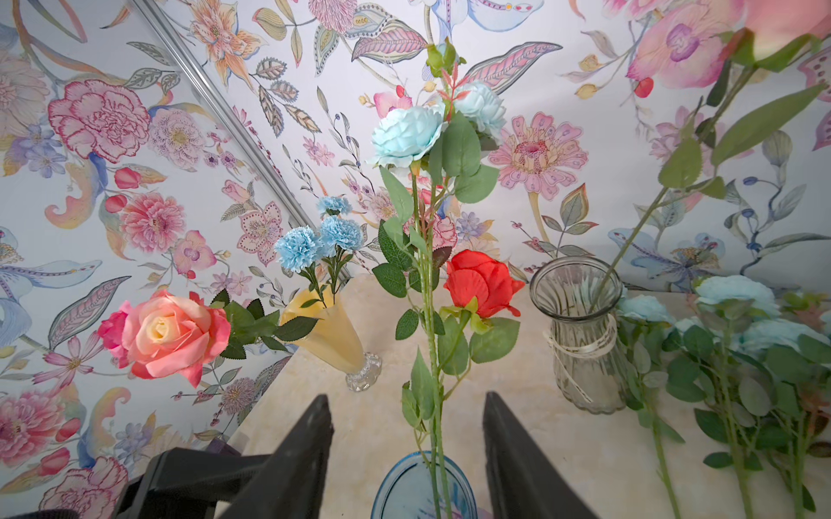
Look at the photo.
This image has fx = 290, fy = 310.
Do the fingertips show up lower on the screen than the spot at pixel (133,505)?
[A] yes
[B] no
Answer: [B]
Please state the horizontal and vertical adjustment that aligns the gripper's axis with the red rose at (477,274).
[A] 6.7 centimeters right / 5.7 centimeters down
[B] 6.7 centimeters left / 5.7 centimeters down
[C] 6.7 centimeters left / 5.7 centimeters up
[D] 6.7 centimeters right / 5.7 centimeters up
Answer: [A]
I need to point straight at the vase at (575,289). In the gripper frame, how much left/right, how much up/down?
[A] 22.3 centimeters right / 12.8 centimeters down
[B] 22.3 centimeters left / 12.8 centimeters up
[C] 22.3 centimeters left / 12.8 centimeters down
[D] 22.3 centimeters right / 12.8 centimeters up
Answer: [A]
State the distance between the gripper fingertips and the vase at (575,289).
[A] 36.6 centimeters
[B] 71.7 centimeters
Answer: [A]
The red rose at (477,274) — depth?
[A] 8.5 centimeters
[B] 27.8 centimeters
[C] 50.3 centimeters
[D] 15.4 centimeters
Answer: [B]
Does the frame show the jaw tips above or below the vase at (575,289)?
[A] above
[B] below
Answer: [B]
